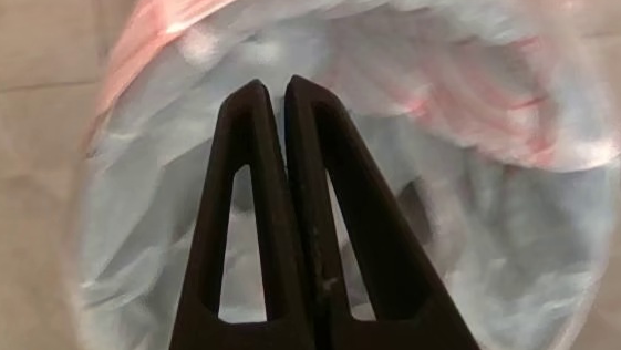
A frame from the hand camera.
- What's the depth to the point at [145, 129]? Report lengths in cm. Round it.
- Approx. 30 cm
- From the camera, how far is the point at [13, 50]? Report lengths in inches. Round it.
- Approx. 21 in
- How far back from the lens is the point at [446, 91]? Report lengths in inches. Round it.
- Approx. 14 in
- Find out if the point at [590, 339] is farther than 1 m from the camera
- No
